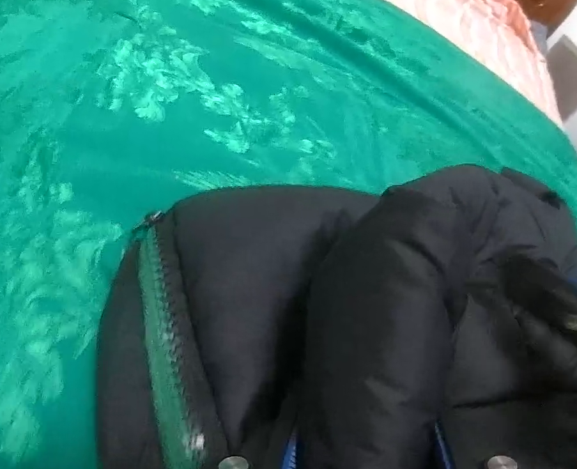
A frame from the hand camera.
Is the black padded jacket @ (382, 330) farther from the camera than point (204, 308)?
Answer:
No
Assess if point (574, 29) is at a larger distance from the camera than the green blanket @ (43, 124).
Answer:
Yes
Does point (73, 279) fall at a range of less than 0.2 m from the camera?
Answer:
Yes
